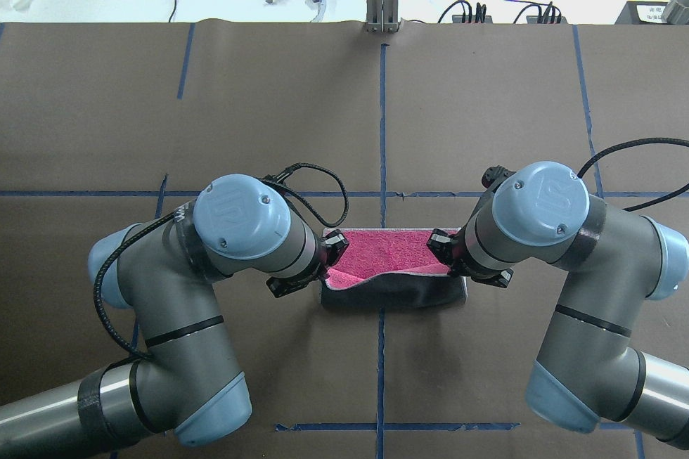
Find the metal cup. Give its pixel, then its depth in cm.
(676, 12), 107.9 cm
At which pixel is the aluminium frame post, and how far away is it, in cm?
(382, 15), 99.2 cm
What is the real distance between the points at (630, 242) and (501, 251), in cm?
12.1
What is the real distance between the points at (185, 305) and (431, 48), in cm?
78.2
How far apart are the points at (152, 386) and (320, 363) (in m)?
0.36
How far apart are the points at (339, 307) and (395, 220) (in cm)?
18.6
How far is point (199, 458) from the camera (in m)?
0.74
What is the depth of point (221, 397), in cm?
46.3
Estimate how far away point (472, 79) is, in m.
0.99
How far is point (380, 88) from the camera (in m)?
0.98
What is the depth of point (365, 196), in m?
0.89
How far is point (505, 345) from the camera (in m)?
0.80
